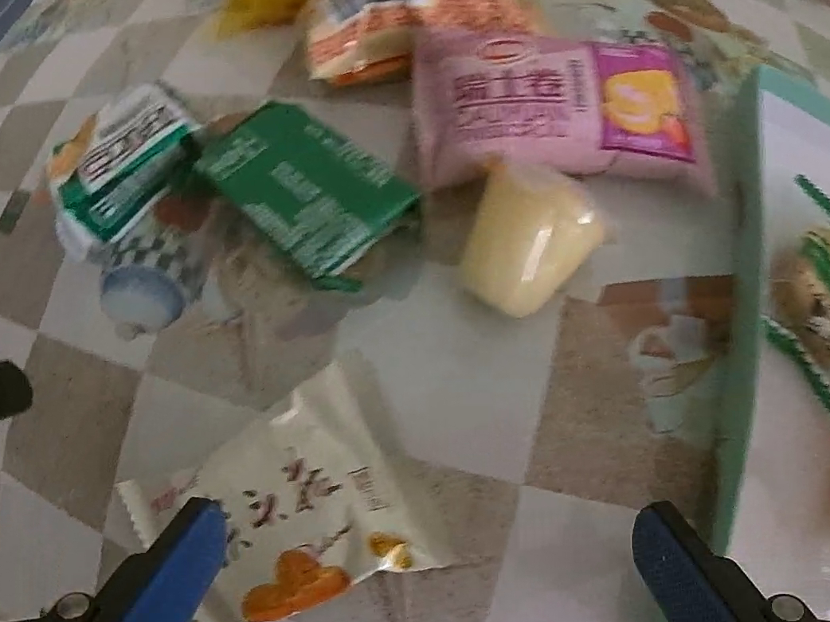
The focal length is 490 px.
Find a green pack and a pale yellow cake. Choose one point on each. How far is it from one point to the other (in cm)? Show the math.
Green pack: at (305, 197), depth ≈ 13.7 cm
Pale yellow cake: at (527, 244), depth ≈ 12.6 cm
Gap across the image ≈ 6.5 cm
Depth gap = 13.7 - 12.6 = 1.1 cm
Distance = √(gap across the image² + depth gap²) = √(6.5² + 1.1²) = 6.6 cm
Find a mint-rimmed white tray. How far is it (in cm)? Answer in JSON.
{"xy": [743, 275], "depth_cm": 14.0}
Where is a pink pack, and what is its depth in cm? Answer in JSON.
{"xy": [543, 108], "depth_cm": 13.4}
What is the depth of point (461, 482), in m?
0.143
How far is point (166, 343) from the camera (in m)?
0.156
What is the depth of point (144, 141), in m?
0.146
